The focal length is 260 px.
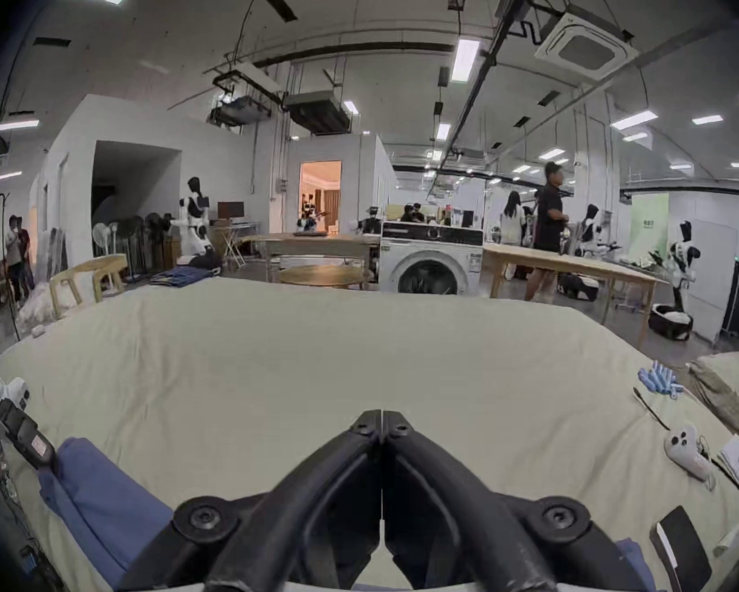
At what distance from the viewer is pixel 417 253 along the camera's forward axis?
1.39 meters

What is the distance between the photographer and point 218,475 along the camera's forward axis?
213 millimetres

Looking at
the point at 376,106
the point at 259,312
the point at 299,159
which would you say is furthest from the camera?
the point at 376,106

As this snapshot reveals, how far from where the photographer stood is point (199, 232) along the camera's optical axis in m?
3.24

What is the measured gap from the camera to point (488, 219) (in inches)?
277.05

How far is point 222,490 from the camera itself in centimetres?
19.4

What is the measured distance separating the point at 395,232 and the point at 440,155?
7.70 meters

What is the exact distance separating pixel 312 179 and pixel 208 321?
6.81 m

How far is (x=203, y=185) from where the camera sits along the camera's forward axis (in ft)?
14.08

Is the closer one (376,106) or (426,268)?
(426,268)

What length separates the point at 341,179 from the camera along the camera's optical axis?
19.623ft

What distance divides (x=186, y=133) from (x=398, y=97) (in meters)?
6.20

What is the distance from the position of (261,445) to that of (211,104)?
694.6 cm

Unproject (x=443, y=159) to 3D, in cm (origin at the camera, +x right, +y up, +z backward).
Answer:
(227.8, 430.1, -708.9)

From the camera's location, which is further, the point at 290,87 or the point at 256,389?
the point at 290,87

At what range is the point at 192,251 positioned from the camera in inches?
135.94

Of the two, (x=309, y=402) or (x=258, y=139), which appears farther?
(x=258, y=139)

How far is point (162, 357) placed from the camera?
42.2cm

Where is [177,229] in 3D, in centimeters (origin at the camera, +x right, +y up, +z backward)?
(-371.8, 130.1, -397.4)

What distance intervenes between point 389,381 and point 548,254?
64.40 inches

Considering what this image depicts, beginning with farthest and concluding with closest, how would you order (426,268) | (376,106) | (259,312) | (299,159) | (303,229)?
(376,106)
(299,159)
(303,229)
(426,268)
(259,312)

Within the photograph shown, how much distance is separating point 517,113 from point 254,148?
7.99 metres

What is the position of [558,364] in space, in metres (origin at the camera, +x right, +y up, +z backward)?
(0.436, -0.158, -0.472)
